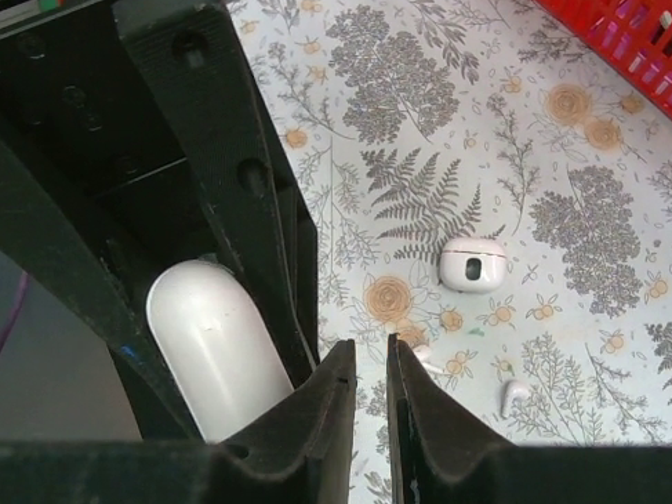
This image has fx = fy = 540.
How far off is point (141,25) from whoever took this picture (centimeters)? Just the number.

12

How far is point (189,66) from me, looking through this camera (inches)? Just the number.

5

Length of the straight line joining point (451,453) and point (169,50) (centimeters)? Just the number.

10

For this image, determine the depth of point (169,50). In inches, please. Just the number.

5

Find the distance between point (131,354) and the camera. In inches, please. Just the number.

6

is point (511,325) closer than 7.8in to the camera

no

